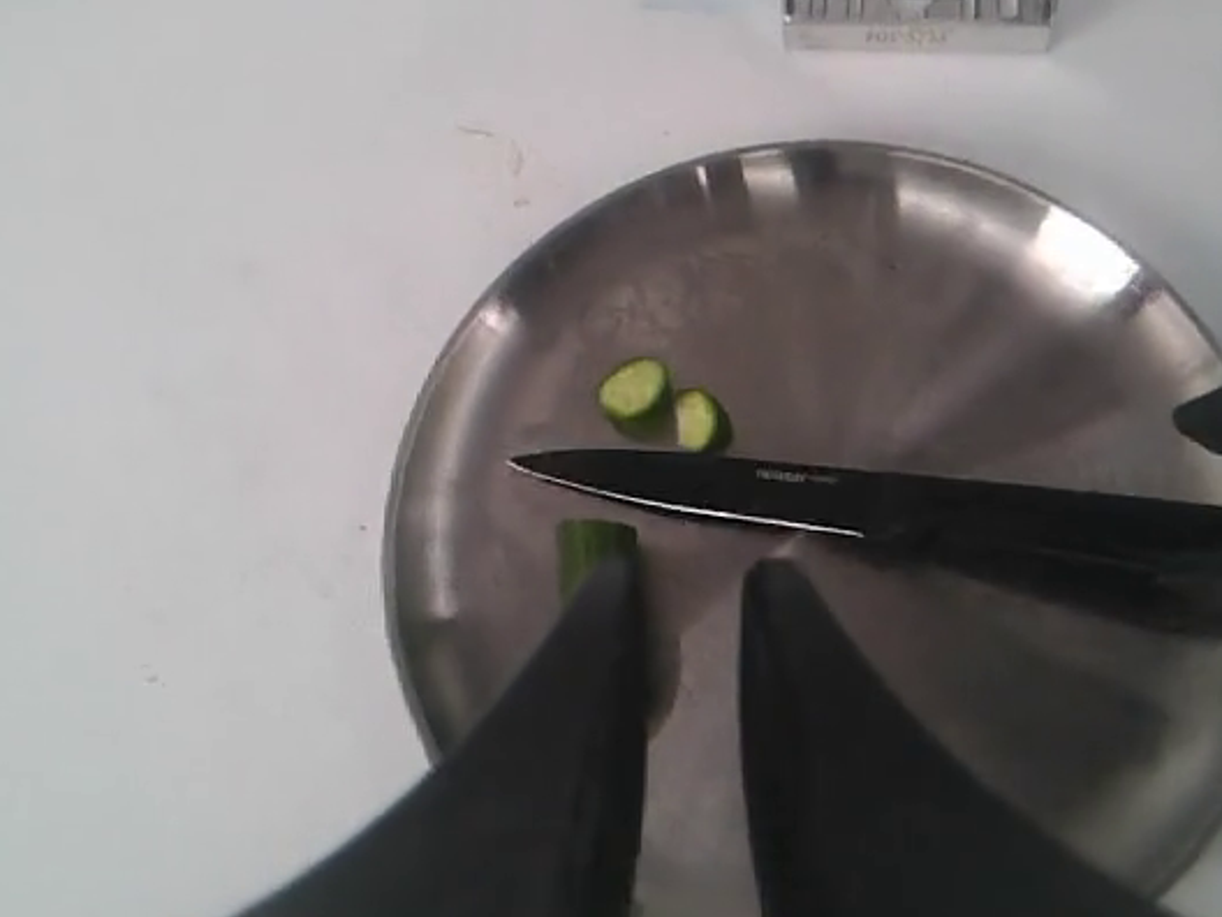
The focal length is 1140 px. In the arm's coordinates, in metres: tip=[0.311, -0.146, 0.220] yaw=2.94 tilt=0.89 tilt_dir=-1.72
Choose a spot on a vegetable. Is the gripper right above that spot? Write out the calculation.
Vegetable: pixel (704, 429)
Where the gripper would land: (733, 861)
Offset right in the picture ~ -0.005 m
Offset up in the picture ~ 0.120 m
Picture right, in the arm's axes = (cos(yaw), sin(yaw)) = (cos(2.94), sin(2.94)) = (-0.980, 0.200)
Picture up, in the arm's axes = (-sin(yaw), cos(yaw)) = (-0.200, -0.980)
Move = offset right * picture right + offset up * picture up = -0.005 * (-0.980, 0.200) + 0.120 * (-0.200, -0.980) = (-0.019, -0.119) m
Goal = tip + move = (0.311, -0.146) + (-0.019, -0.119) = (0.292, -0.265) m
Length of the move = sqrt((-0.019)**2 + (-0.119)**2) = 0.121 m
Lined up (within 0.02 m)? 0.121 >= 0.02, so no
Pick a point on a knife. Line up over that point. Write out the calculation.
Knife: pixel (899, 510)
Where the gripper would land: (733, 861)
Offset right in the picture ~ 0.050 m
Offset up in the picture ~ 0.089 m
Picture right, in the arm's axes = (cos(yaw), sin(yaw)) = (cos(2.94), sin(2.94)) = (-0.980, 0.200)
Picture up, in the arm's axes = (-sin(yaw), cos(yaw)) = (-0.200, -0.980)
Move = offset right * picture right + offset up * picture up = 0.050 * (-0.980, 0.200) + 0.089 * (-0.200, -0.980) = (-0.067, -0.077) m
Goal = tip + move = (0.311, -0.146) + (-0.067, -0.077) = (0.244, -0.223) m
Length of the move = sqrt((-0.067)**2 + (-0.077)**2) = 0.102 m
Lined up before moving (within 0.02 m)? 0.102 >= 0.02, so no
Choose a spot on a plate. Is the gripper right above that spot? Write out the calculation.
Plate: pixel (894, 309)
Where the gripper would land: (733, 861)
Offset right in the picture ~ 0.058 m
Offset up in the picture ~ 0.166 m
Picture right, in the arm's axes = (cos(yaw), sin(yaw)) = (cos(2.94), sin(2.94)) = (-0.980, 0.200)
Picture up, in the arm's axes = (-sin(yaw), cos(yaw)) = (-0.200, -0.980)
Move = offset right * picture right + offset up * picture up = 0.058 * (-0.980, 0.200) + 0.166 * (-0.200, -0.980) = (-0.090, -0.151) m
Goal = tip + move = (0.311, -0.146) + (-0.090, -0.151) = (0.221, -0.297) m
Length of the move = sqrt((-0.090)**2 + (-0.151)**2) = 0.176 m
Lined up (within 0.02 m)? 0.176 >= 0.02, so no
